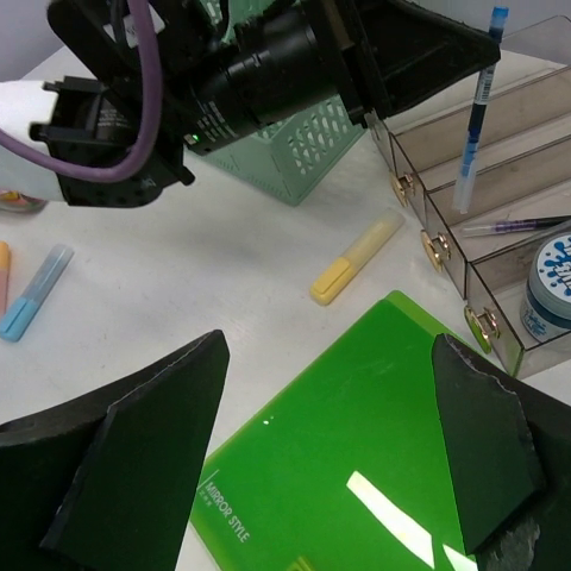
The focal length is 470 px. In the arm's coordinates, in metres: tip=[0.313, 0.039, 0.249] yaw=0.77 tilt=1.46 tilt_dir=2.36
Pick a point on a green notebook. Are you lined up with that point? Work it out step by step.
Green notebook: at (333, 481)
Spot straight below the gripper: (396, 484)
Error right in the image ≈ -0.047 m
Error up in the image ≈ 0.003 m
Image right, in the arm's axes = (cos(yaw), sin(yaw)) = (cos(0.77), sin(0.77)) = (0.718, 0.696)
Image up, in the arm's axes = (-sin(yaw), cos(yaw)) = (-0.696, 0.718)
Move = error right * image right + error up * image up = -0.047 * (0.718, 0.696) + 0.003 * (-0.696, 0.718) = (-0.036, -0.031) m
Target = tip + move = (0.313, 0.039) + (-0.036, -0.031) = (0.277, 0.008) m
Length of the move = sqrt((-0.036)^2 + (-0.031)^2) = 0.048 m
Lined up (within 0.02 m)? 0.048 >= 0.02, so no
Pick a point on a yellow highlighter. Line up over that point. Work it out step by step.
Yellow highlighter: at (368, 244)
Spot straight below the gripper: (396, 484)
Error right in the image ≈ -0.017 m
Error up in the image ≈ 0.211 m
Image right, in the arm's axes = (cos(yaw), sin(yaw)) = (cos(0.77), sin(0.77)) = (0.718, 0.696)
Image up, in the arm's axes = (-sin(yaw), cos(yaw)) = (-0.696, 0.718)
Move = error right * image right + error up * image up = -0.017 * (0.718, 0.696) + 0.211 * (-0.696, 0.718) = (-0.159, 0.140) m
Target = tip + move = (0.313, 0.039) + (-0.159, 0.140) = (0.154, 0.179) m
Length of the move = sqrt((-0.159)^2 + 0.140^2) = 0.212 m
Lined up already (within 0.02 m)? 0.212 >= 0.02, so no
